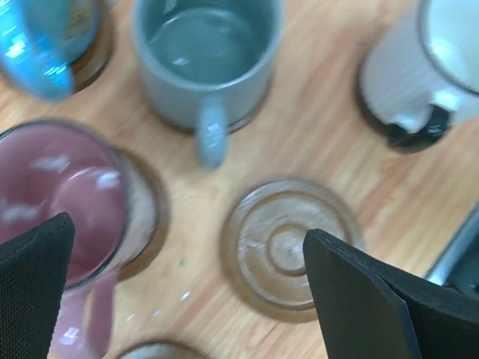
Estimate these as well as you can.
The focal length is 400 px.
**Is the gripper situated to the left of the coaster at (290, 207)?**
Yes

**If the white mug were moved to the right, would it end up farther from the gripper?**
Yes

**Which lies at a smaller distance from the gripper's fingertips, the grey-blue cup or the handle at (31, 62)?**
The handle

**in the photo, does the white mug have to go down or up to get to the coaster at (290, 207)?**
Down

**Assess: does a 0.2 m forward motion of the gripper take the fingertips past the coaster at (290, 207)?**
Yes

